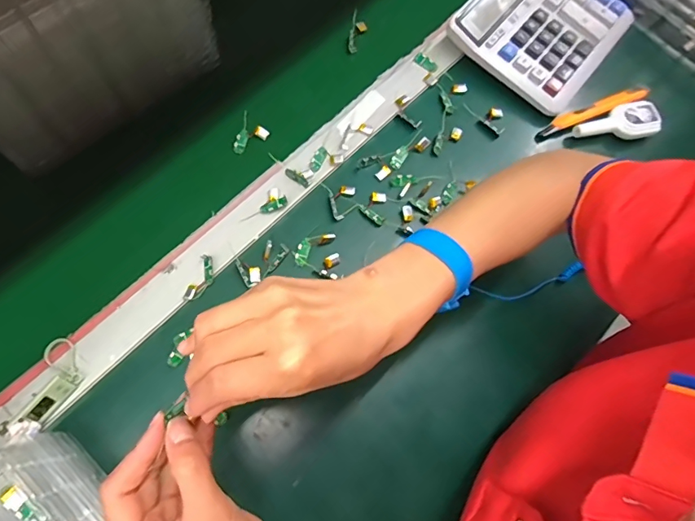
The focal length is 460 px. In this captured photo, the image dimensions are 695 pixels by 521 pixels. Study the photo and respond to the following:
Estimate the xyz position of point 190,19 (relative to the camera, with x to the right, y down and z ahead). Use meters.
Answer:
(-0.161, -0.246, 0.457)

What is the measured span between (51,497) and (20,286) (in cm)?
66.3

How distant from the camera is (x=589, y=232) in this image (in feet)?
1.074

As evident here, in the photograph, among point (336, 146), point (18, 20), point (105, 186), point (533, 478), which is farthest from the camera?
point (105, 186)

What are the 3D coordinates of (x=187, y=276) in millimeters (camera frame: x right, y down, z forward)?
(-154, 15, 429)

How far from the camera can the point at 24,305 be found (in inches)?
31.22

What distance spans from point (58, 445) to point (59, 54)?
0.325 meters

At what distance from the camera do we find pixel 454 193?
48.1cm

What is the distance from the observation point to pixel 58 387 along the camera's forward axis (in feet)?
1.213

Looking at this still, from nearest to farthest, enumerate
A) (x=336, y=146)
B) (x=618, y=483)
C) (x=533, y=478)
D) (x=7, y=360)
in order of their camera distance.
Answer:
(x=618, y=483)
(x=533, y=478)
(x=336, y=146)
(x=7, y=360)

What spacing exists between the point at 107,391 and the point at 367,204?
29.9cm

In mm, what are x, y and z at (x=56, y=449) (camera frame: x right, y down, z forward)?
(-216, 141, 324)

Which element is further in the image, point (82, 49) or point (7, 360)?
point (7, 360)

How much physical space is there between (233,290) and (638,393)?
310 mm

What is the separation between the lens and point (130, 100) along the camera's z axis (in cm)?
47.8

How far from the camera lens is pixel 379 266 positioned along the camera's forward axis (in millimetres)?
287

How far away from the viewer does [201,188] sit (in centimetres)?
101.8

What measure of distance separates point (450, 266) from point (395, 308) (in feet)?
0.171

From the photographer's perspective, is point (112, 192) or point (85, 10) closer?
point (85, 10)

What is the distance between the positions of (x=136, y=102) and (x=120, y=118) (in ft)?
0.084

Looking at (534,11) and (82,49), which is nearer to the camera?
(82,49)

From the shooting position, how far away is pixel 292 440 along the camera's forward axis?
394 mm

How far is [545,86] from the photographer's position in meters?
0.509
